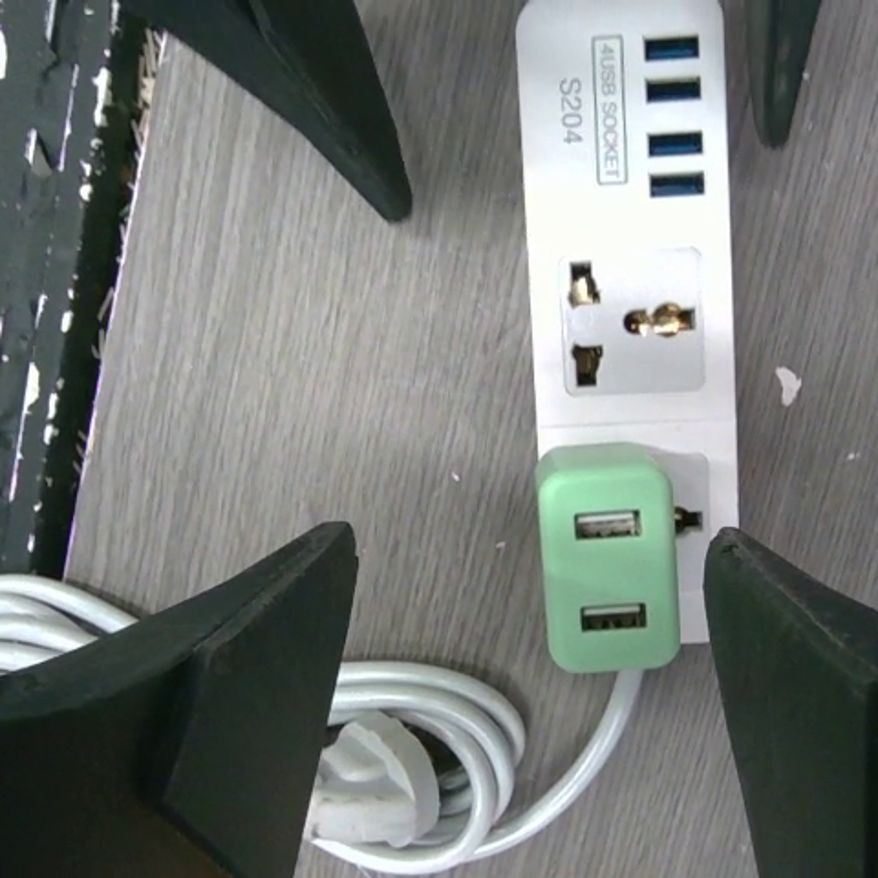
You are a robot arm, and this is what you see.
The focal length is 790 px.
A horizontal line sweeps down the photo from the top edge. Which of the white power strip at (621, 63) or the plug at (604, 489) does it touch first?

the white power strip

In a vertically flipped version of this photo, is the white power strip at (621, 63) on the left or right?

right

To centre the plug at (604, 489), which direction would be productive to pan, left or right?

right

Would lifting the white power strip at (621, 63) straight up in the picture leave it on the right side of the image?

yes

